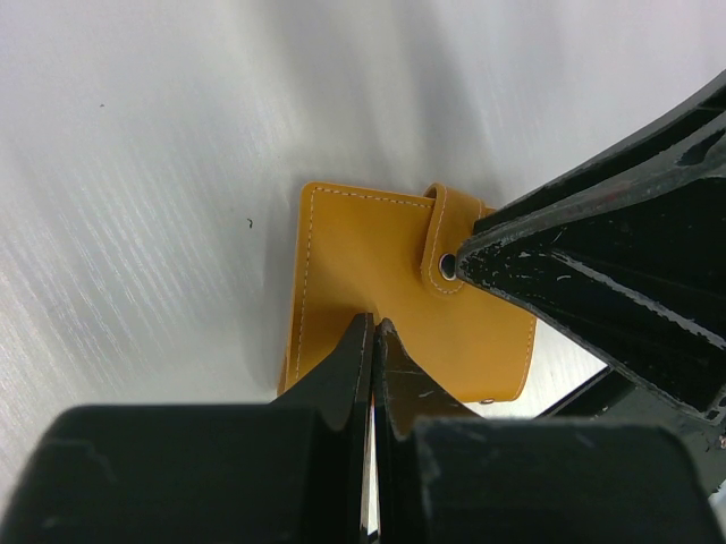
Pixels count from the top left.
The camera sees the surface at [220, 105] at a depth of 5.3 inches.
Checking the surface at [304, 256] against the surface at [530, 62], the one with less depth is the surface at [304, 256].
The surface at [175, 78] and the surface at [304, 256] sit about 2.5 inches from each other.
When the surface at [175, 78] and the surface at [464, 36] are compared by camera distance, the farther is the surface at [464, 36].
